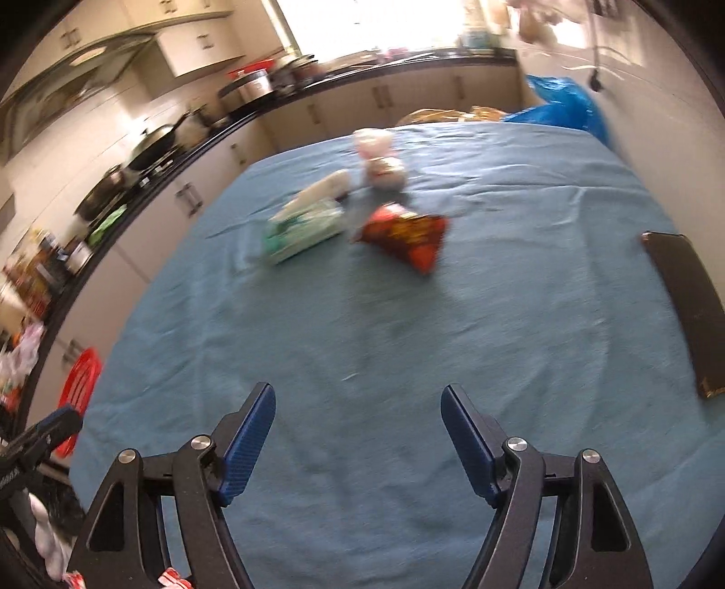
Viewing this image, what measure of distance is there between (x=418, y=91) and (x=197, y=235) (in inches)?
50.02

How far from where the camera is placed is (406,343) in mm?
167

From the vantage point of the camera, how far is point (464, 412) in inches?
3.45

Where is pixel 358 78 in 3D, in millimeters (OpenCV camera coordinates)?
(6, -1169, 1021)

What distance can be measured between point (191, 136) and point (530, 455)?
74.16 inches

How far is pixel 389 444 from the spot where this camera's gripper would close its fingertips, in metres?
0.04

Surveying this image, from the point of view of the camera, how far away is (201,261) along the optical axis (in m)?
0.32

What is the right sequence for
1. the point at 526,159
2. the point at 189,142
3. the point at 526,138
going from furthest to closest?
the point at 189,142 > the point at 526,138 > the point at 526,159

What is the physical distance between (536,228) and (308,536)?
0.27 meters

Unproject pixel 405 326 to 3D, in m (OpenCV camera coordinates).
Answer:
(0.031, 0.009, 0.174)

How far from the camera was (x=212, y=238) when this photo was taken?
0.35m

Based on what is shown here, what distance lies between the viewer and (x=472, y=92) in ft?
3.05

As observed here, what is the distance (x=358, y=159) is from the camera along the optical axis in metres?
0.36

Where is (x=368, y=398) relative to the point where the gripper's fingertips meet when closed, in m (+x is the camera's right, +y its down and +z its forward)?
(0.005, 0.013, 0.023)

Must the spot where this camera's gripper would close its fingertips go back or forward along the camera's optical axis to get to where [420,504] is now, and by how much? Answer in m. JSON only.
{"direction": "back", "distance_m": 0.020}

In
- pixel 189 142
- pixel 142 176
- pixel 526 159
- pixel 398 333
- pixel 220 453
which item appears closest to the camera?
pixel 220 453

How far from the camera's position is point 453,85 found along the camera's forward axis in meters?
0.93

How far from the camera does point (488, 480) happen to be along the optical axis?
61 mm

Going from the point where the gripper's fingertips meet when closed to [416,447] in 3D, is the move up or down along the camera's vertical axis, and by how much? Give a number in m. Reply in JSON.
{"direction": "down", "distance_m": 0.033}

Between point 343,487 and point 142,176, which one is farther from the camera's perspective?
point 142,176

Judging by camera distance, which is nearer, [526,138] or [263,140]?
[526,138]

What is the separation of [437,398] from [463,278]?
0.288 feet

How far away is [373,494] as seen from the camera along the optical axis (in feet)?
0.39

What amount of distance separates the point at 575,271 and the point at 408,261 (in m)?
0.13

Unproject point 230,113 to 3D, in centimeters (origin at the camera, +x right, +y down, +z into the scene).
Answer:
(-77.3, -122.0, 124.5)

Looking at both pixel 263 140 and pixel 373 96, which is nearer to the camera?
pixel 373 96
